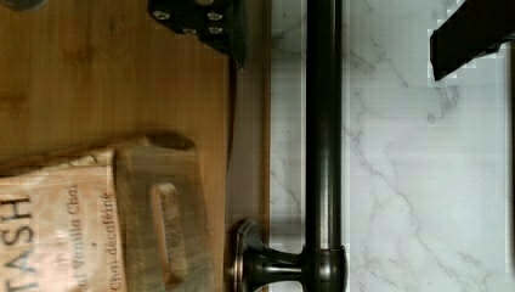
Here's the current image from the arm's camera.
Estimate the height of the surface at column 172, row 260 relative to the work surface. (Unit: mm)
32
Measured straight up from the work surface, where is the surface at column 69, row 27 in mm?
0
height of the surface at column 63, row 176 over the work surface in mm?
42
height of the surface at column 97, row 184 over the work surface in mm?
36
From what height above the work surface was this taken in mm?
177
